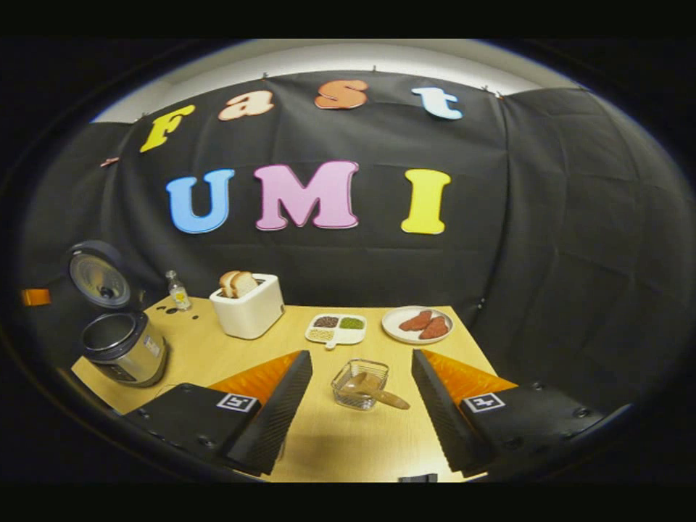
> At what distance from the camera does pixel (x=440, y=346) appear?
48.3 cm from the camera.
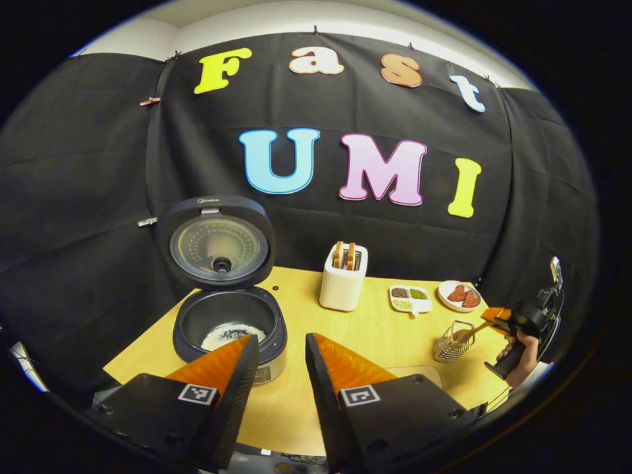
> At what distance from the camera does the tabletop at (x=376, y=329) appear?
55.7 cm from the camera.
